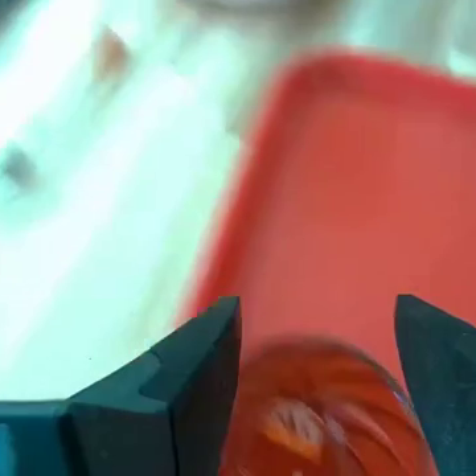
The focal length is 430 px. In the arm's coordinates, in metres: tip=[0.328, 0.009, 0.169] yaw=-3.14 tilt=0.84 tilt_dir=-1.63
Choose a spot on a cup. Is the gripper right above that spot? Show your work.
Cup: pixel (321, 413)
Going straight down, the gripper lands at: (282, 405)
Offset right in the image ≈ 0.025 m
Offset up in the image ≈ -0.004 m
Image right, in the arm's axes = (cos(yaw), sin(yaw)) = (cos(-3.14), sin(-3.14)) = (-1.000, -0.002)
Image up, in the arm's axes = (-sin(yaw), cos(yaw)) = (0.002, -1.000)
Move = offset right * image right + offset up * image up = 0.025 * (-1.000, -0.002) + (-0.004) * (0.002, -1.000) = (-0.025, 0.004) m
Goal = tip + move = (0.328, 0.009) + (-0.025, 0.004) = (0.303, 0.013) m
Length of the move = sqrt((-0.025)^2 + 0.004^2) = 0.025 m
Lined up (within 0.02 m)? 0.025 >= 0.02, so no
